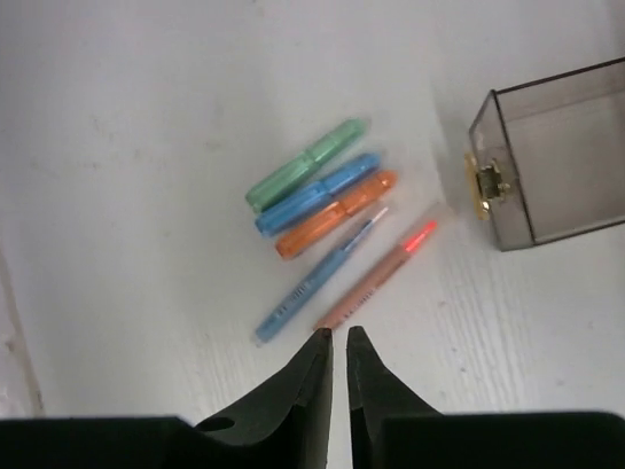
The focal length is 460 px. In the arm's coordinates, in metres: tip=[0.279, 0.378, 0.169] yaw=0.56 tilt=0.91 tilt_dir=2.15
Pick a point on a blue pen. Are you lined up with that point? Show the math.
Blue pen: at (320, 275)
Spot straight below the gripper: (352, 317)
Error right in the picture ≈ -0.020 m
Error up in the picture ≈ 0.025 m
Picture right, in the arm's axes = (cos(yaw), sin(yaw)) = (cos(0.56), sin(0.56)) = (0.847, 0.531)
Picture up, in the arm's axes = (-sin(yaw), cos(yaw)) = (-0.531, 0.847)
Move = error right × picture right + error up × picture up = -0.020 × (0.847, 0.531) + 0.025 × (-0.531, 0.847) = (-0.030, 0.011) m
Target = tip + move = (0.279, 0.378) + (-0.030, 0.011) = (0.249, 0.389) m
Distance to move = √((-0.030)² + 0.011²) = 0.032 m
Lined up (within 0.02 m)? 0.032 ≥ 0.02, so no
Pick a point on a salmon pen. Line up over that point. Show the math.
Salmon pen: at (377, 281)
Spot straight below the gripper: (352, 317)
Error right in the picture ≈ 0.016 m
Error up in the picture ≈ 0.022 m
Picture right, in the arm's axes = (cos(yaw), sin(yaw)) = (cos(0.56), sin(0.56)) = (0.847, 0.531)
Picture up, in the arm's axes = (-sin(yaw), cos(yaw)) = (-0.531, 0.847)
Move = error right × picture right + error up × picture up = 0.016 × (0.847, 0.531) + 0.022 × (-0.531, 0.847) = (0.002, 0.027) m
Target = tip + move = (0.279, 0.378) + (0.002, 0.027) = (0.281, 0.405) m
Distance to move = √(0.002² + 0.027²) = 0.027 m
Lined up before the move (within 0.02 m)? 0.027 ≥ 0.02, so no
